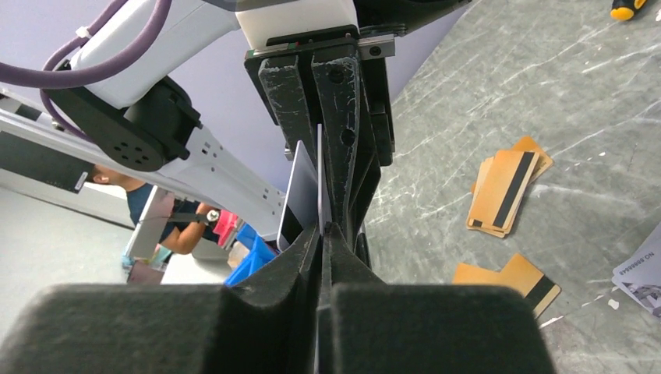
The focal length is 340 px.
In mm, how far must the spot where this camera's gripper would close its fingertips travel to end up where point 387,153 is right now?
99

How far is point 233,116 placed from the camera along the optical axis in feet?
2.414

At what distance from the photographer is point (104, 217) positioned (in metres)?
3.084

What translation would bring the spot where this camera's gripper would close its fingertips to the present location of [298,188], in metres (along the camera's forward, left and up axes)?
(0.003, 0.011, 0.017)

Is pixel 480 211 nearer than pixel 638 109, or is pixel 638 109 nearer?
pixel 638 109

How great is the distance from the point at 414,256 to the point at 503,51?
306mm

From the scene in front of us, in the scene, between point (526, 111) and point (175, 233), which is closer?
point (526, 111)

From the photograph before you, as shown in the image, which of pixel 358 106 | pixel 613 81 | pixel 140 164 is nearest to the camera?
pixel 358 106

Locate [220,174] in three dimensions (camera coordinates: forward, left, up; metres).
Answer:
(0.416, 0.143, 0.014)

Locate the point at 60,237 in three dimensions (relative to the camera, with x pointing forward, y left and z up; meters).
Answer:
(2.826, 2.334, -0.438)

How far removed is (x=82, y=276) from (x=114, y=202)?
0.664 metres

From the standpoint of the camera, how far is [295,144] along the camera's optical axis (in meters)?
0.189

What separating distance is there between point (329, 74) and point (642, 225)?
0.857 ft

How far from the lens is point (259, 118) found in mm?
744

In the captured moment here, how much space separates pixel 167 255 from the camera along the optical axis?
2.959 m

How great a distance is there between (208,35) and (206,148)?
174 millimetres

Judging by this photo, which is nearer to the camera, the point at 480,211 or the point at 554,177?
the point at 554,177

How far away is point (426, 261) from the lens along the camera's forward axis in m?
0.430

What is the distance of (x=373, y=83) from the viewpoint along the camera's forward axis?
19.9 cm

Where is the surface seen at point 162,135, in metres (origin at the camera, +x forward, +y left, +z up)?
(0.352, 0.182, 0.052)

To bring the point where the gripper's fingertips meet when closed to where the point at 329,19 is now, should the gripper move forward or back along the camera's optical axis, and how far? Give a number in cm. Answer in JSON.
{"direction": "forward", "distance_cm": 1.8}

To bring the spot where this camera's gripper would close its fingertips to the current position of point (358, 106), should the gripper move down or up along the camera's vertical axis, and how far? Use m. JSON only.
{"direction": "up", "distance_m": 0.060}

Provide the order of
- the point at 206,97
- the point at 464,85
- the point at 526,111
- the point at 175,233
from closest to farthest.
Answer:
the point at 526,111 → the point at 464,85 → the point at 206,97 → the point at 175,233

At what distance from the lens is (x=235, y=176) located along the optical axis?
1.418ft

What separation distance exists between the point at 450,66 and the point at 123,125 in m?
0.483

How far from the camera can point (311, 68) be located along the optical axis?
0.172 m

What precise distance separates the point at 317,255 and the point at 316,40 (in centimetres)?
12.0
